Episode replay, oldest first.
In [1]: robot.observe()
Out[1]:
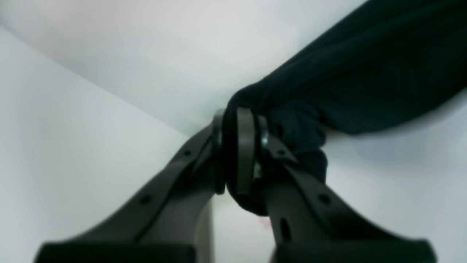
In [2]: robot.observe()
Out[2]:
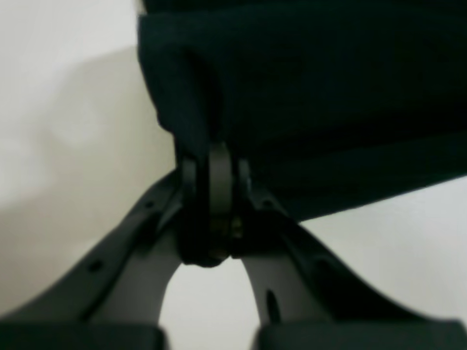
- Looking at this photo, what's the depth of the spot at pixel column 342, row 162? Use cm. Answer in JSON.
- {"estimate_cm": 17.7}
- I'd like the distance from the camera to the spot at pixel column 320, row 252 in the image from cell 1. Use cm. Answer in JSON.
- {"estimate_cm": 4.0}
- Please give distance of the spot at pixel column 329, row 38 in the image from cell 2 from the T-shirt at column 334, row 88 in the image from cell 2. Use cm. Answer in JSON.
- {"estimate_cm": 3.3}
